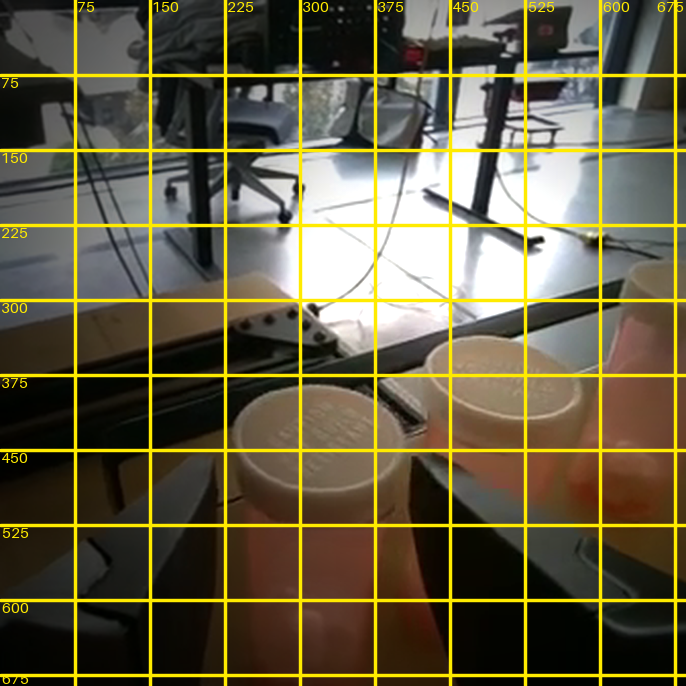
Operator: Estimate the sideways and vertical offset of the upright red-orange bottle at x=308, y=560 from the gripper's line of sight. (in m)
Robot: Shift 0.003 metres to the left and 0.008 metres down.
